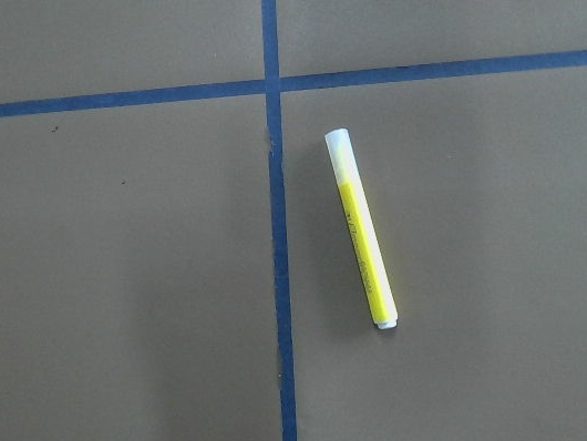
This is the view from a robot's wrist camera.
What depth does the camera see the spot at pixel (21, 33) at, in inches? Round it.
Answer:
15 inches.
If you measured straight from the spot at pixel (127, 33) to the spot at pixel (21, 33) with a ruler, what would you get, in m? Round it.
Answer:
0.08 meters.
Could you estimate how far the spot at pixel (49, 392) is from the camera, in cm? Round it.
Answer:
36 centimeters.
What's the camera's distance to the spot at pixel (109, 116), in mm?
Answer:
368 millimeters.
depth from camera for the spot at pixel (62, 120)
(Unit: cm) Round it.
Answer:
37 centimeters.
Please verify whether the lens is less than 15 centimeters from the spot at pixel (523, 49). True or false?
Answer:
False.
